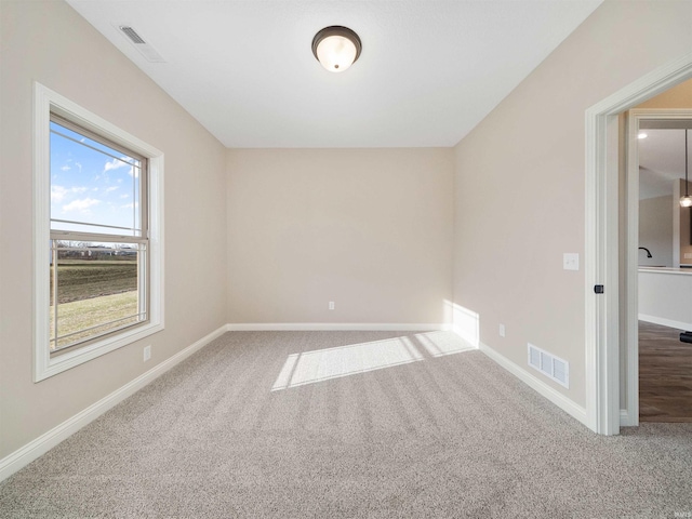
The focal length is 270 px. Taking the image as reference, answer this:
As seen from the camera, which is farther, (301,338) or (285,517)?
(301,338)

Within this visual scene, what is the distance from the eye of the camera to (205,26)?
1940mm

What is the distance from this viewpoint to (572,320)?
201 centimetres

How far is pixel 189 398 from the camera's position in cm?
225

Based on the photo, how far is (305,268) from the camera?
4.27 m

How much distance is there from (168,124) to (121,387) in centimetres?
248

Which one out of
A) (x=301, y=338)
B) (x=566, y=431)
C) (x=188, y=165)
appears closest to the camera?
(x=566, y=431)

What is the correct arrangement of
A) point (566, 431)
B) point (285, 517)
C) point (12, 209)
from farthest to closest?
point (566, 431), point (12, 209), point (285, 517)

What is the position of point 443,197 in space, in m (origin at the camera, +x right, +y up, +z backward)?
(1.50, 0.95, -4.20)

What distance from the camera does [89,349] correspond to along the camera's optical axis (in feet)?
6.44

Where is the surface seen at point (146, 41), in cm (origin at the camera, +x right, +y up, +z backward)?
(-151, 165, -208)

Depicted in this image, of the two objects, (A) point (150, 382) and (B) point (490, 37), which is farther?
(A) point (150, 382)

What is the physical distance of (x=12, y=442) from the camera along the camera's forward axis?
1.48 metres

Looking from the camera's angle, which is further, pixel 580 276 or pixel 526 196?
pixel 526 196

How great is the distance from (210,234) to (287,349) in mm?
1858

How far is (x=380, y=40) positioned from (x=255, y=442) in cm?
292

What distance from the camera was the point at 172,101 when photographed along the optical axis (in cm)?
287

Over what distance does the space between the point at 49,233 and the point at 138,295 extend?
107 centimetres

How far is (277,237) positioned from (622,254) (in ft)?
12.5

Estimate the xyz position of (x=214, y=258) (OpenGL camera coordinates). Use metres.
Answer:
(-1.84, 0.01, -3.85)

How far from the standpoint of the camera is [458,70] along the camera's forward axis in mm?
2396

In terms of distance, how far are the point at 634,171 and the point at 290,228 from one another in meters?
3.69

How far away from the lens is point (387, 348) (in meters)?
3.44
